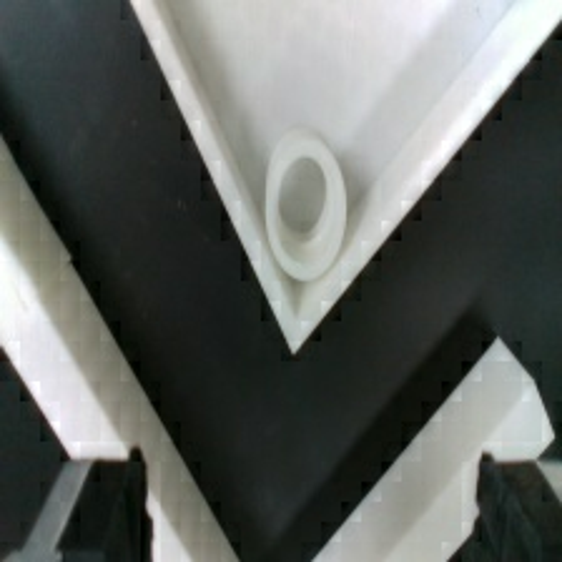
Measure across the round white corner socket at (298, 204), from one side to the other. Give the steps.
Real size ≈ 3.1 cm
Edge pixels: (267, 204), (344, 204)
Apparent size = 344 − 267 = 77 px
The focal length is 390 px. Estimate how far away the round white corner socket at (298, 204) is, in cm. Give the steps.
Distance from the camera = focal length × real size / apparent size = 390 × 3.1 / 77 = 15.7 cm
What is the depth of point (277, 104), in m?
0.17
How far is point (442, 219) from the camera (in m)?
0.19
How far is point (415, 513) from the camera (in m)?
0.19
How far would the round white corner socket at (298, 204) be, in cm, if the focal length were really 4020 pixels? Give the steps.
Distance from the camera = focal length × real size / apparent size = 4020 × 3.1 / 77 = 161.8 cm
